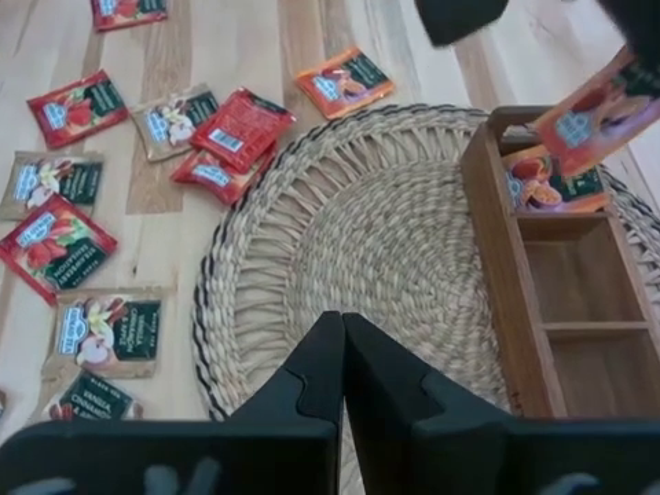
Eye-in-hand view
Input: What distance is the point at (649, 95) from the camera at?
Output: 0.238m
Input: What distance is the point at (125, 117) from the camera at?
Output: 0.391m
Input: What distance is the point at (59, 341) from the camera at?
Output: 0.296m
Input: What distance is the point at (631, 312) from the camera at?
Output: 0.293m
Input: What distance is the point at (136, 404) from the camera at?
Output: 0.285m
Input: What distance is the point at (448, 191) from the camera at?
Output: 0.377m
